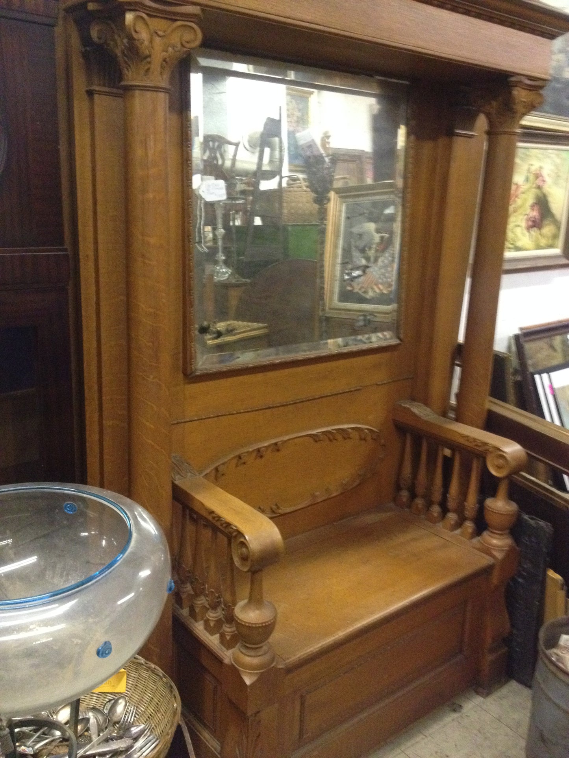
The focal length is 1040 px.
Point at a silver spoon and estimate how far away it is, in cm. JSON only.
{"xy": [58, 734], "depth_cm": 242.3}
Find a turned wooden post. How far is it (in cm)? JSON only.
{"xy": [490, 240], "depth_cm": 328.2}
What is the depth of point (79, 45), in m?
2.593
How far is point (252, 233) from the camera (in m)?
2.983
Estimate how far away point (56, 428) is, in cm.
279.7
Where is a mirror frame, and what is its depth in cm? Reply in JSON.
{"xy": [189, 243], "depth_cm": 285.5}
